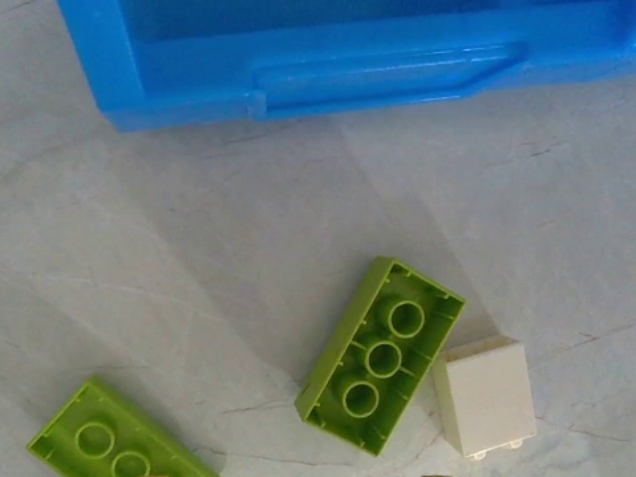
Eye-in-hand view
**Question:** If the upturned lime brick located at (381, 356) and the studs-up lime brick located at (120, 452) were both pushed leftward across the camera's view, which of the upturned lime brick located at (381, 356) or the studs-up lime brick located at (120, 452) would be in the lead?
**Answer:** the studs-up lime brick

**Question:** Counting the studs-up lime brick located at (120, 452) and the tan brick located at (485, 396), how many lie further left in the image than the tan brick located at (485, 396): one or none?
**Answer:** one

